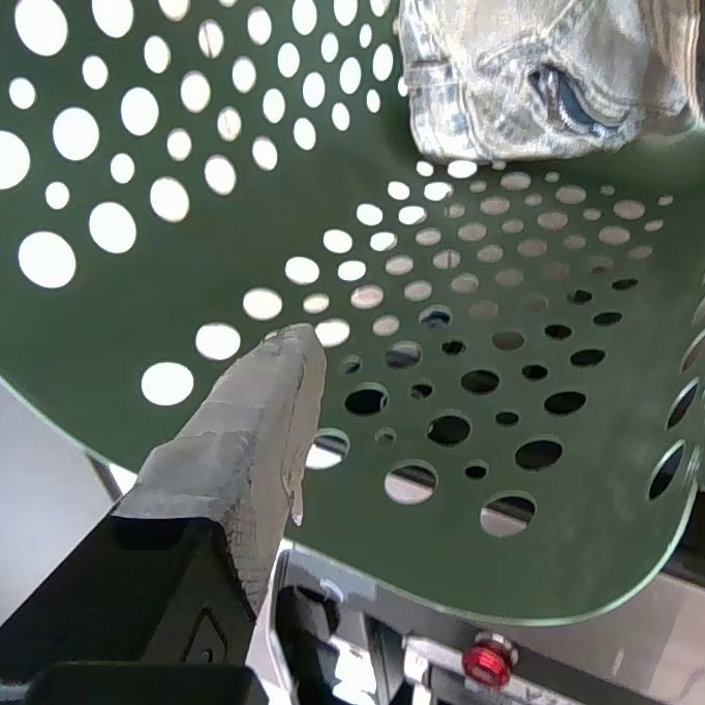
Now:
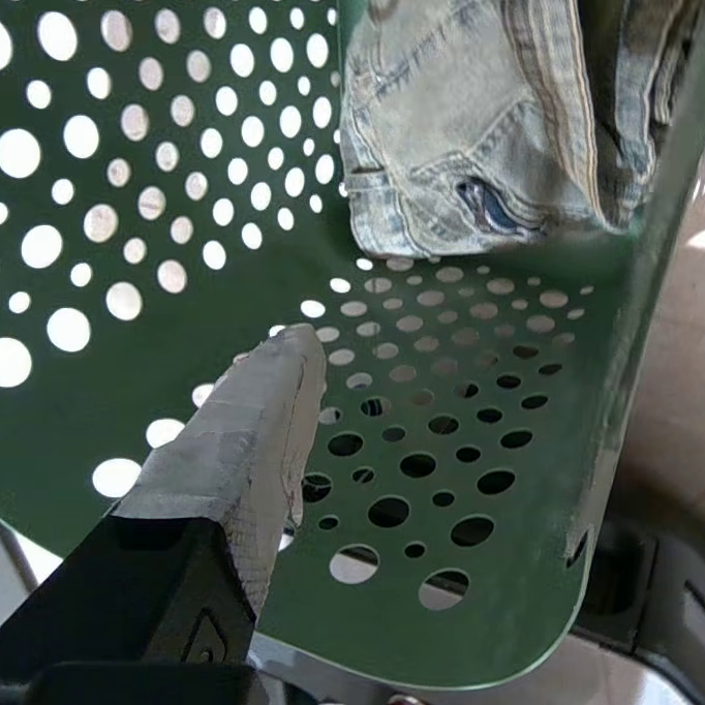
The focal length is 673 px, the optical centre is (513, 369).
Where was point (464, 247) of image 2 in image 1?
[533, 150]
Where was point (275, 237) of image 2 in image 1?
[329, 137]
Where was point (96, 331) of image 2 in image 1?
[142, 230]
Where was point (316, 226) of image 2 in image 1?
[374, 126]
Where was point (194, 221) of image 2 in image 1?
[242, 115]
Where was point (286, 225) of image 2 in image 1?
[341, 125]
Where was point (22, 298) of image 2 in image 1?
[59, 190]
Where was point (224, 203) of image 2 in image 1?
[275, 95]
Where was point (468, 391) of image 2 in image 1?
[535, 305]
